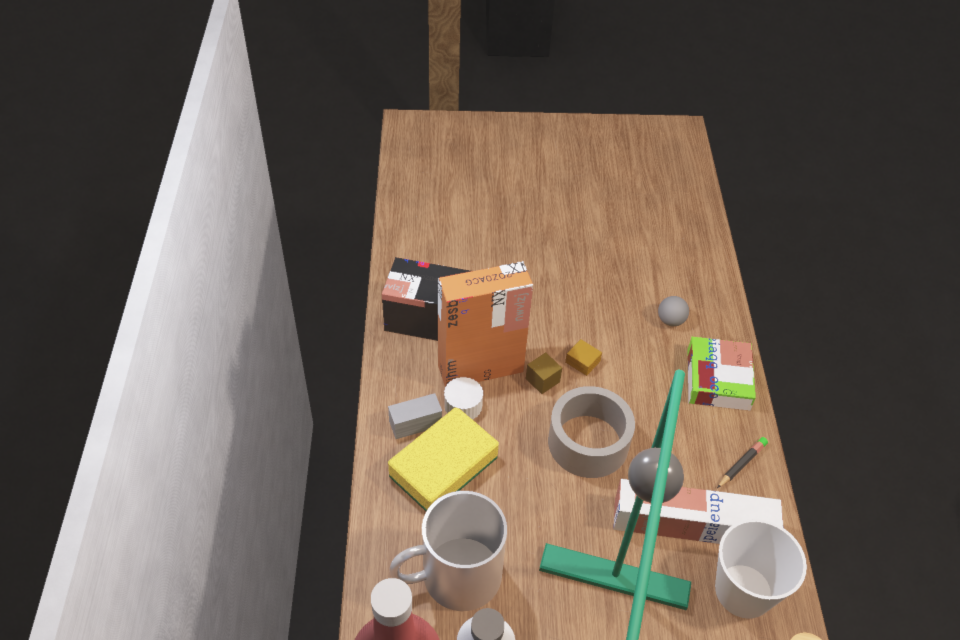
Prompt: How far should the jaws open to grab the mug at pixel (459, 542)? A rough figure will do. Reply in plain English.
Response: My estimate is 0.09 meters.

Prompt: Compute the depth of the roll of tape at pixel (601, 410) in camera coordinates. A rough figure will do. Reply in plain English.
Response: 1.17 meters.

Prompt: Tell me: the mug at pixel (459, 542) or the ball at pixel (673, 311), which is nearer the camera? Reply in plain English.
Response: That's the mug.

